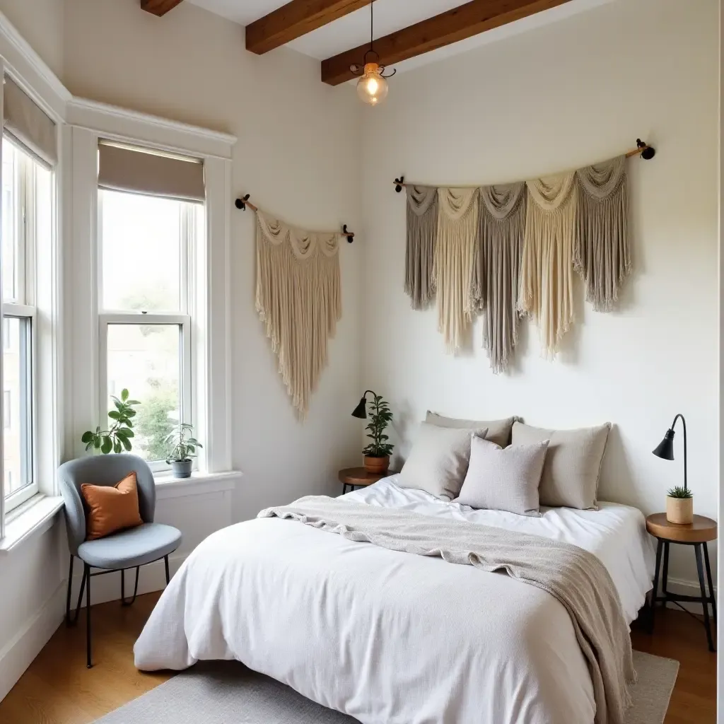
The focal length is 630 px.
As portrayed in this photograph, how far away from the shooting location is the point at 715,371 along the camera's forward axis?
10.2ft

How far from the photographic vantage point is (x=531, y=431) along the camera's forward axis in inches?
140

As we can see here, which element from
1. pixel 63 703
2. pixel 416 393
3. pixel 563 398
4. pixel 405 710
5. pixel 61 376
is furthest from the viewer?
pixel 416 393

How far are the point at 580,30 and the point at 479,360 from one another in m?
1.96

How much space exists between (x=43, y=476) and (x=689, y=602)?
328 centimetres

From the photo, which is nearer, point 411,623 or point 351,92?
point 411,623

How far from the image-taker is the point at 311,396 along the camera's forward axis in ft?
13.8

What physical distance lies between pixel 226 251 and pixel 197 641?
2.14 metres

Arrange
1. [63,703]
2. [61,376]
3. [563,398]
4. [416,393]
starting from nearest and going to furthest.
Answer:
[63,703]
[61,376]
[563,398]
[416,393]

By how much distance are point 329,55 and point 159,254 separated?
1785 mm

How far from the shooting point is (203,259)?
3633 millimetres

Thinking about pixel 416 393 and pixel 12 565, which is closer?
pixel 12 565

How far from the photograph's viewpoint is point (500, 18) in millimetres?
3414

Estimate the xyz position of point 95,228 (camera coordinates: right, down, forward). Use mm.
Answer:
(-1364, -686, 3232)

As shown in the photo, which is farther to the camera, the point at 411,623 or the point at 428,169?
the point at 428,169

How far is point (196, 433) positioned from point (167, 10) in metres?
2.32

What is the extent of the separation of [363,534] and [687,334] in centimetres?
195

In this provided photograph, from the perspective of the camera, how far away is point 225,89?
12.2 ft

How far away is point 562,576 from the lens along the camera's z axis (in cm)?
222

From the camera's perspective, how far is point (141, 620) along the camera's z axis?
3.13 meters

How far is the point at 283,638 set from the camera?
7.49ft

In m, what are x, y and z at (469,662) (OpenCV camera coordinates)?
(0.33, 0.92, 1.93)

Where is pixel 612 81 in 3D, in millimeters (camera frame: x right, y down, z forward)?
(1358, -1518, 3418)
